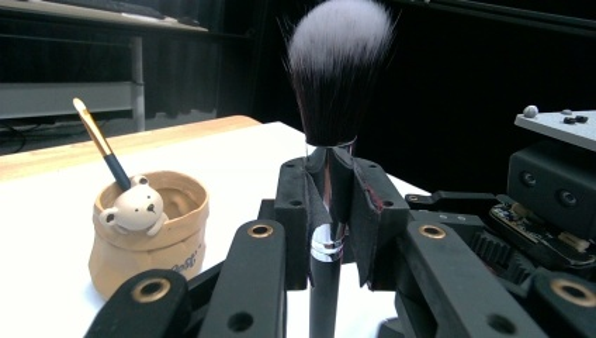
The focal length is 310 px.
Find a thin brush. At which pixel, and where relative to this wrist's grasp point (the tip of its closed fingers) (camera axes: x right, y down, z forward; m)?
(101, 144), offset (-0.149, -0.025, 0.101)

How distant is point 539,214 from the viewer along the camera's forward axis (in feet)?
0.52

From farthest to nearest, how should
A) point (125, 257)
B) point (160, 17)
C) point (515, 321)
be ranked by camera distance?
point (160, 17), point (125, 257), point (515, 321)

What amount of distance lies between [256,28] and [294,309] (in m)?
1.37

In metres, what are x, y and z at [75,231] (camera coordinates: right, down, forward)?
(-0.204, 0.057, 0.277)

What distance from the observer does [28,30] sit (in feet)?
4.08

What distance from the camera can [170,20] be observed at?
1.34 metres

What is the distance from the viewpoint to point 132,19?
3.702 ft

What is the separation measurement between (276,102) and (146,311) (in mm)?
1521

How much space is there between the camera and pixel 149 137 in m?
0.51

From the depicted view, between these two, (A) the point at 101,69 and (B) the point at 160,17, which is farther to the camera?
(A) the point at 101,69

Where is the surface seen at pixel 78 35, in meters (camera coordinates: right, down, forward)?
(-1.000, -0.606, 1.372)

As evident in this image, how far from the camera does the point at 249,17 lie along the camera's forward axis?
1.41 metres

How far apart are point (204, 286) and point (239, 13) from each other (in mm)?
1571

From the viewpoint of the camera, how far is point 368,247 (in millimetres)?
79

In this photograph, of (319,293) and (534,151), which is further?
(534,151)

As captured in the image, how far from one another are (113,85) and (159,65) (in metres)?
0.39

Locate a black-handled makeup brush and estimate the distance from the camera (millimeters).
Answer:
(331, 69), 79 millimeters

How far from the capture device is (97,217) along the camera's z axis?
0.20 metres
